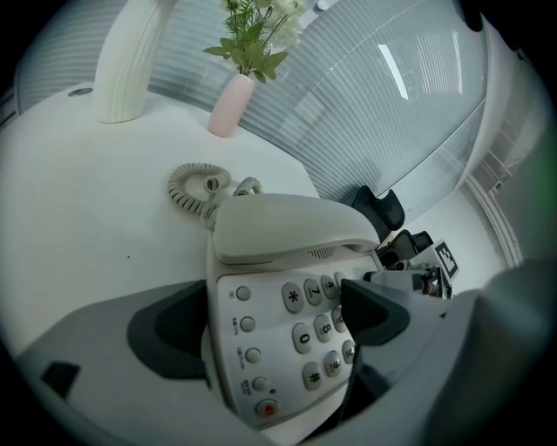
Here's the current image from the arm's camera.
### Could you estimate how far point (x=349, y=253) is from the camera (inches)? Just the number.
5.1

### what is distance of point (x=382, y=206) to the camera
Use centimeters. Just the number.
71.7

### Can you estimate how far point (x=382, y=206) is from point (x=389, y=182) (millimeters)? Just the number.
238

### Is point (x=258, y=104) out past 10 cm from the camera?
yes

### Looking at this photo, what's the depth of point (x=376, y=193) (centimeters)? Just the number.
85.5

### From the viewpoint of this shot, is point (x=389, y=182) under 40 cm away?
no

